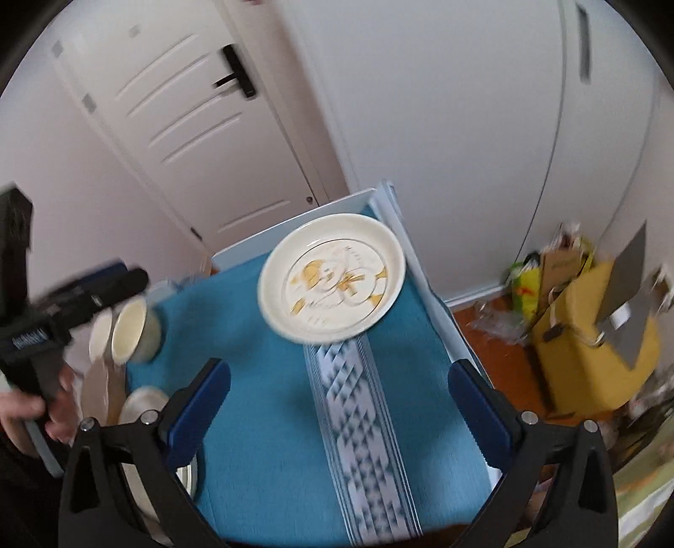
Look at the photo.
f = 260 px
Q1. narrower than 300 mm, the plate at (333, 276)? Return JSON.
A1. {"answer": true}

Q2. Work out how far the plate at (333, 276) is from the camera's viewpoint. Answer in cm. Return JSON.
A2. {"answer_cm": 32.3}

